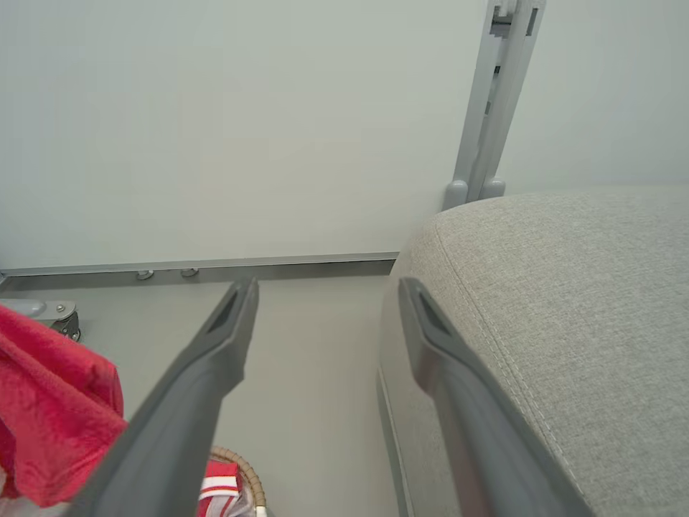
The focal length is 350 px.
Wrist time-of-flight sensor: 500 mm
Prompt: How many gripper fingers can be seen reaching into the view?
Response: There are two gripper fingers in view.

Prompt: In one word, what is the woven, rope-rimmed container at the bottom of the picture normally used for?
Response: Storage

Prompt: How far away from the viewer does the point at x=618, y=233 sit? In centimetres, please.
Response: 30.9 cm

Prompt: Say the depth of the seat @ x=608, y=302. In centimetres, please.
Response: 25.1 cm

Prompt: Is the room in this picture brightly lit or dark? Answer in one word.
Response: Bright

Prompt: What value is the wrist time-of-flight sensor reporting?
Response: It reports 500 mm.

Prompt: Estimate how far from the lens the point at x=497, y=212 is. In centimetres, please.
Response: 36.1 cm

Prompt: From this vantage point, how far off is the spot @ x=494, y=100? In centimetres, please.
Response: 58.4 cm

